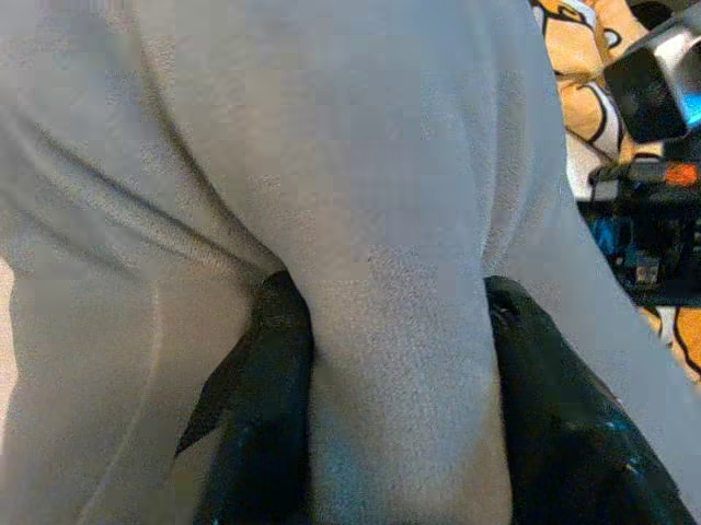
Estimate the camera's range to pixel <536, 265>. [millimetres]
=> around 117 millimetres
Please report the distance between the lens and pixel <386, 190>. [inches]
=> around 2.6 inches
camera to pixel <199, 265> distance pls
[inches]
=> around 3.8 inches
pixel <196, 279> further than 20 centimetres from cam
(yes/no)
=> no
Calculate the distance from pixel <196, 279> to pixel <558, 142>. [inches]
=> around 4.0 inches
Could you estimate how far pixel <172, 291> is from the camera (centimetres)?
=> around 9.7 centimetres
